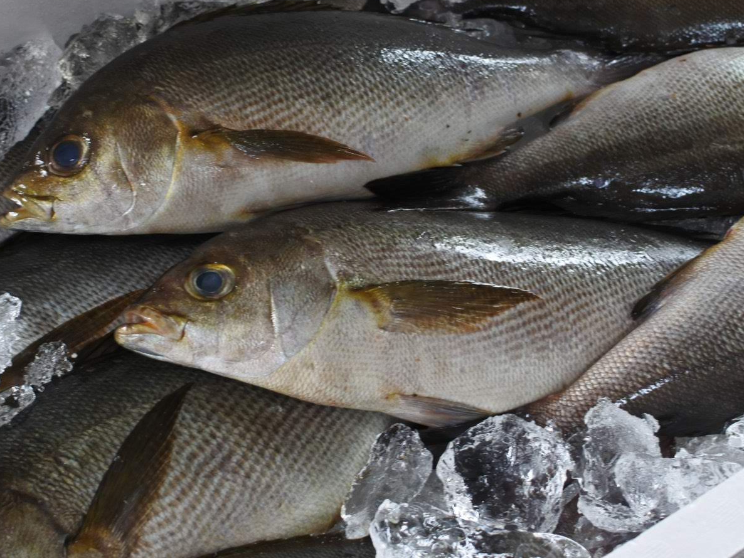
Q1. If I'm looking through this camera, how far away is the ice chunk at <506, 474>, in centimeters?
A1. about 58.9 cm

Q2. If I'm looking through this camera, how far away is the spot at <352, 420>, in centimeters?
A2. about 62.3 cm

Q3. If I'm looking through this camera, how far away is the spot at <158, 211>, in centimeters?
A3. about 64.0 cm

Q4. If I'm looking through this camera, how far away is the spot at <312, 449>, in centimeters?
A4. about 60.7 cm

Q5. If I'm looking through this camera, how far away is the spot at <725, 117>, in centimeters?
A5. about 70.6 cm

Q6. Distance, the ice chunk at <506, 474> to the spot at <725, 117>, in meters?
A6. about 0.236 m

